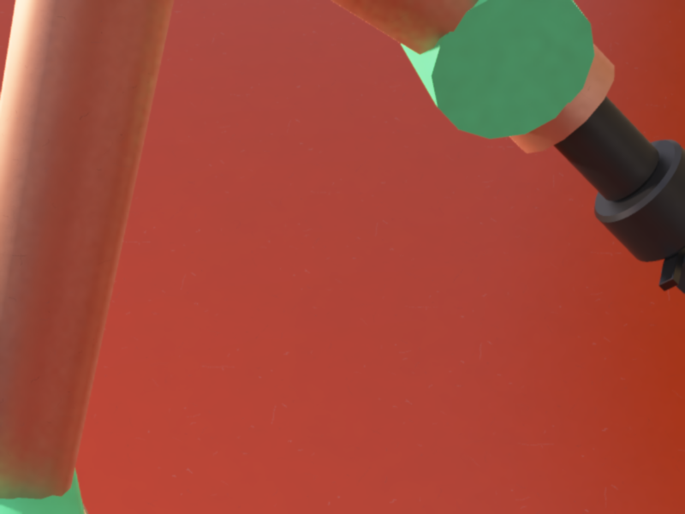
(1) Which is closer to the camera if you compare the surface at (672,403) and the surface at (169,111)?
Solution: surface at (672,403)
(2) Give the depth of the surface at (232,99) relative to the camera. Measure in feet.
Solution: 9.8
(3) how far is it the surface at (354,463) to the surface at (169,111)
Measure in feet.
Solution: 3.0
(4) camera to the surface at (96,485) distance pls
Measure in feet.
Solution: 7.3
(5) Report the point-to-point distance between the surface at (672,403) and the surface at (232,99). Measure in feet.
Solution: 3.3
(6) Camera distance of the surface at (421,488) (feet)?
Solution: 7.4
